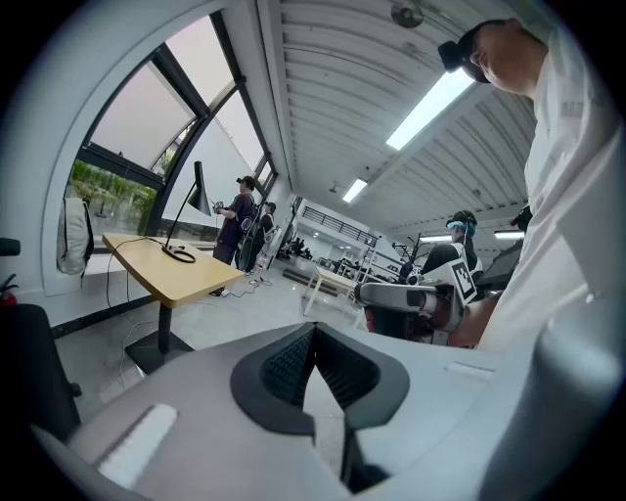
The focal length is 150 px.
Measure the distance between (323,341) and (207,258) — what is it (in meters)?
1.03

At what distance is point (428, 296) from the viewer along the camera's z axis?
0.16 m

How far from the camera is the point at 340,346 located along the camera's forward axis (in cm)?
7.8

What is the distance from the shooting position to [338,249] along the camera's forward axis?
5.07 m

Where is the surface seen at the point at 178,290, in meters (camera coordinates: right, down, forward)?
(-0.461, 0.138, 0.396)

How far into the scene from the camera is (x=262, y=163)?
272.0cm

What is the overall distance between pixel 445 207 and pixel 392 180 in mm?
1238

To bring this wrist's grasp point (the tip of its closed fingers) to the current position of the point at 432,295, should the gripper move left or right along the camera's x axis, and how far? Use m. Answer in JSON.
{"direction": "right", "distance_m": 0.151}

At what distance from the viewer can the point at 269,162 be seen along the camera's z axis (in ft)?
9.95

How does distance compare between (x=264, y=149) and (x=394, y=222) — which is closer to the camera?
(x=264, y=149)

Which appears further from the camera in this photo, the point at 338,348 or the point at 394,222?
the point at 394,222

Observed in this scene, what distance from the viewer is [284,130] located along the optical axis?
2.03 meters

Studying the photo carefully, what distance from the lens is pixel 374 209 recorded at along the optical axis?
400.6 centimetres

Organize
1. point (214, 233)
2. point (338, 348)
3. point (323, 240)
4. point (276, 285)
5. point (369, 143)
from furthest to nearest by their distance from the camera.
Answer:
point (323, 240)
point (276, 285)
point (214, 233)
point (369, 143)
point (338, 348)

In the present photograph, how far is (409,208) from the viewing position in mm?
3076

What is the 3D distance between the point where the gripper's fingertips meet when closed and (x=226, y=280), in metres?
0.74

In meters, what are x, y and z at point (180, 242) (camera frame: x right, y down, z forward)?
(-0.942, -0.057, 0.848)

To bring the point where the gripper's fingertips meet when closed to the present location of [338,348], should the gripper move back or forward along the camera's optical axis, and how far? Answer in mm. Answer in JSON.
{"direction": "back", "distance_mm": 31}

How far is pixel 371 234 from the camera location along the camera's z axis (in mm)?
4925

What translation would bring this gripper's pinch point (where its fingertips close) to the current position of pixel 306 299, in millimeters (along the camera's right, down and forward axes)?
(-133, 1027, 2988)

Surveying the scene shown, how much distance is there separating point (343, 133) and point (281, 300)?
2.97 meters

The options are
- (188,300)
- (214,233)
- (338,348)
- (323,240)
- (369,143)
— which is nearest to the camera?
(338,348)

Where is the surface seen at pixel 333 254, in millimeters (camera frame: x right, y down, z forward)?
(714, 167, 5063)

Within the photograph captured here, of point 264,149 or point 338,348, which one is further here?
point 264,149

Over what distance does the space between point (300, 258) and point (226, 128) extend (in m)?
3.87

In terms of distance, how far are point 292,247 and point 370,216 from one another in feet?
8.79

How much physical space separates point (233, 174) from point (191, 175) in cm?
83.6
